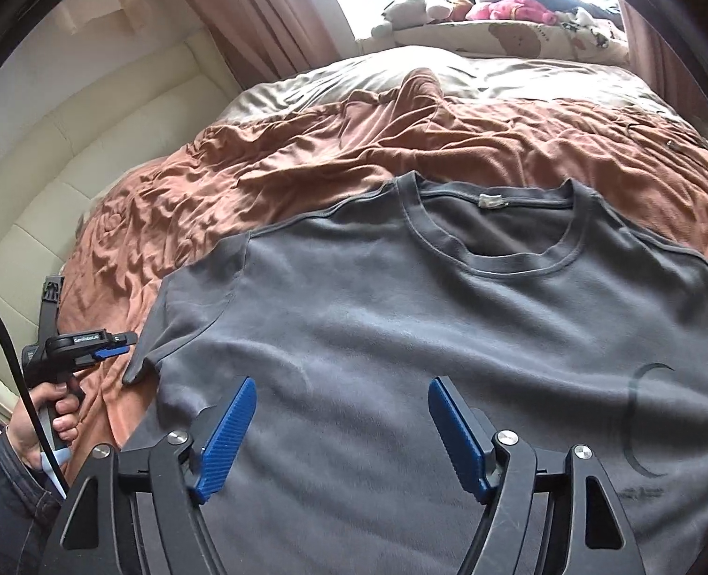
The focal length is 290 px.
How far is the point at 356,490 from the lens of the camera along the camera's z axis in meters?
0.177

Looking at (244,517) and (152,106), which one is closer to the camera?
(244,517)

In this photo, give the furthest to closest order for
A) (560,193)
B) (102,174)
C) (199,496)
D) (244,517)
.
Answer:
(102,174)
(560,193)
(244,517)
(199,496)

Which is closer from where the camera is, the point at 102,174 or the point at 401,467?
the point at 401,467

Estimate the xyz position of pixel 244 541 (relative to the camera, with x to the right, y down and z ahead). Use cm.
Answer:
(-8.5, 20.2, 16.0)

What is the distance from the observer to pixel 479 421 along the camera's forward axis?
0.083m

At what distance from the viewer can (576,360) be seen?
0.184 meters

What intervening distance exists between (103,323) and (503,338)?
2.042ft

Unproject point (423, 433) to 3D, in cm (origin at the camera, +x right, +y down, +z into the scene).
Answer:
(5.2, 10.6, 19.6)

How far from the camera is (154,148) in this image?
79.8 cm

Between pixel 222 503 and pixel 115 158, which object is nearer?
pixel 222 503

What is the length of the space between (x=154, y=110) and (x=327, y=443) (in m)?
1.205

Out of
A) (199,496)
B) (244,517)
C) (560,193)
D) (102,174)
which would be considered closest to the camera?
(199,496)

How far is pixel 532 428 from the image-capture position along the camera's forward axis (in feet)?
0.544

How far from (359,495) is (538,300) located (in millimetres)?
219

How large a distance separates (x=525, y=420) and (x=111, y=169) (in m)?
1.141

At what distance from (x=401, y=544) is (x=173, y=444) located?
0.544 feet

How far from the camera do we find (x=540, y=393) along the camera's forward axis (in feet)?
0.591

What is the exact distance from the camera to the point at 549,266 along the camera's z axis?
0.778 ft

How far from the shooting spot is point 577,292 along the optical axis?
21.4 cm

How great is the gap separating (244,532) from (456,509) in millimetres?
165

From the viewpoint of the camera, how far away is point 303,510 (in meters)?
0.173

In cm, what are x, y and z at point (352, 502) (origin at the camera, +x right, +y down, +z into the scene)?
(0.1, 15.2, 17.1)
